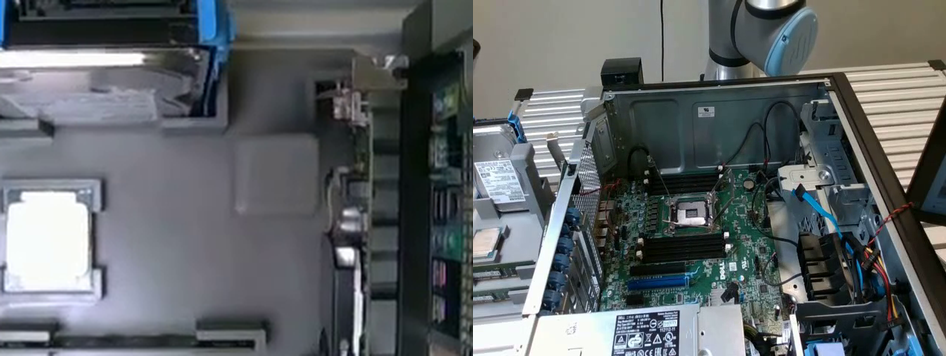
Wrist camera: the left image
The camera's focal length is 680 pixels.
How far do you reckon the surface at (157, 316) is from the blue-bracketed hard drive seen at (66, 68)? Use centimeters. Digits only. 17.6
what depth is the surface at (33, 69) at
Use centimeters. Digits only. 22.6
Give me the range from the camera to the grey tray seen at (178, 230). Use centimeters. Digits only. 36.4
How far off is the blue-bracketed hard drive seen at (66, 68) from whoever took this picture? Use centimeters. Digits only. 22.5
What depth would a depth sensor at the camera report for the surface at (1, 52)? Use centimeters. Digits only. 21.8
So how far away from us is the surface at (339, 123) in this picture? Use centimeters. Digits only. 35.0
